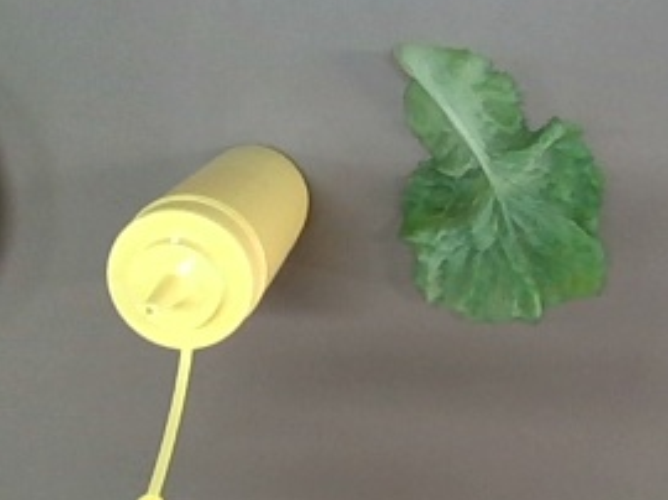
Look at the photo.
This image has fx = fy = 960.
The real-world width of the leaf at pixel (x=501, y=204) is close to 11.2 centimetres.
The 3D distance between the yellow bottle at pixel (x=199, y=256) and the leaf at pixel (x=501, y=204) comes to 20.2 centimetres.
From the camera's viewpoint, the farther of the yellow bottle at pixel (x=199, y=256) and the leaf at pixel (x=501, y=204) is the leaf.
